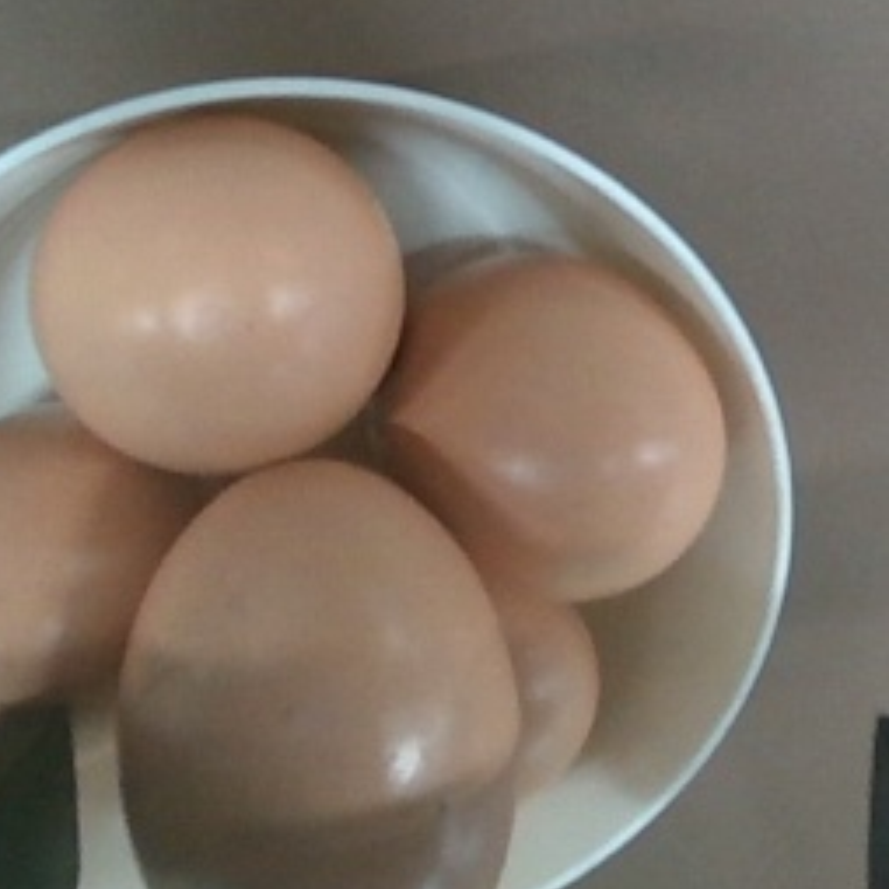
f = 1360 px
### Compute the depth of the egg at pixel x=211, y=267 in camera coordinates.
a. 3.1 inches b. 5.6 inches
b

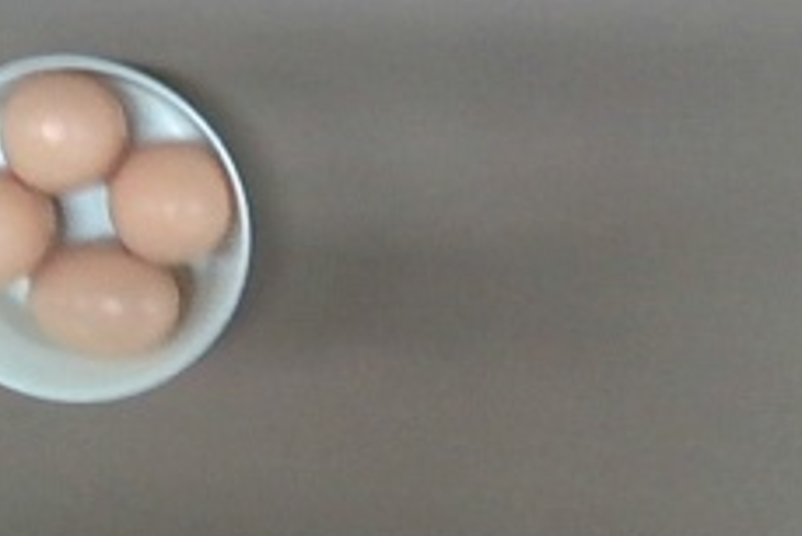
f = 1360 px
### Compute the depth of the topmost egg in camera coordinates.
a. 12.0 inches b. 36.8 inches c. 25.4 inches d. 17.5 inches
d

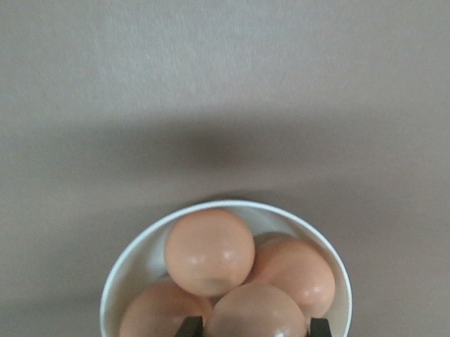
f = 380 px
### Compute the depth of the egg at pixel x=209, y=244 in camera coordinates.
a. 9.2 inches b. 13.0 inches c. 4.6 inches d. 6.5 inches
d

